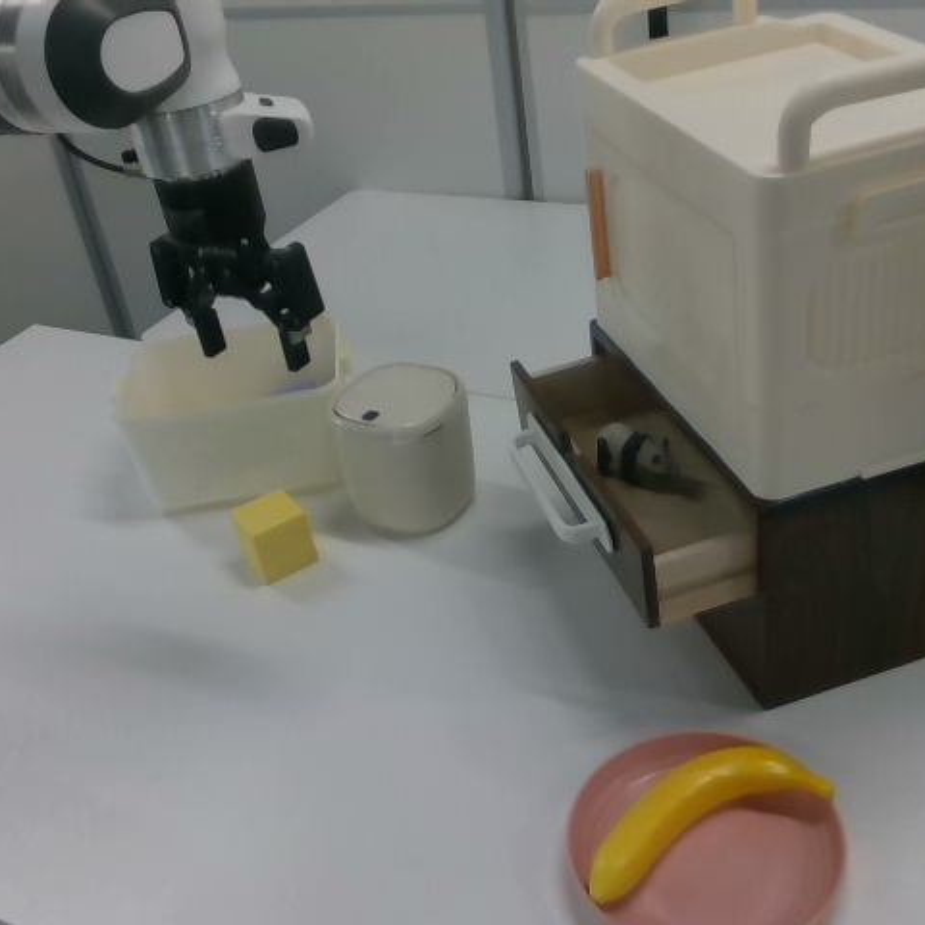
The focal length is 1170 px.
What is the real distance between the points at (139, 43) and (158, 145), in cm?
9.8
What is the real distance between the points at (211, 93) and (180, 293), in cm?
19.9
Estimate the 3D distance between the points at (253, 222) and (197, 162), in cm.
6.6
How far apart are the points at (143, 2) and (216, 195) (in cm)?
15.2
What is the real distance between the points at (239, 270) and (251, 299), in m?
0.02
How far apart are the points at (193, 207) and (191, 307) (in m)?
0.12
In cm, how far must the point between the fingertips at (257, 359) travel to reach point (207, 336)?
4.8
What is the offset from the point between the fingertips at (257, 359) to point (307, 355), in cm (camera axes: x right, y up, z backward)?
4.6, 0.0, 3.3
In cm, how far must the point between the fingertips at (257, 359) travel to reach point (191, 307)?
6.7
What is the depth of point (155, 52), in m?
0.75
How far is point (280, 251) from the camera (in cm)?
87.7
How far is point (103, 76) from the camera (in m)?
0.73
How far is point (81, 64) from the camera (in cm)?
71.8
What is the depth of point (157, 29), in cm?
75.1
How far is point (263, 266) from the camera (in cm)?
89.6
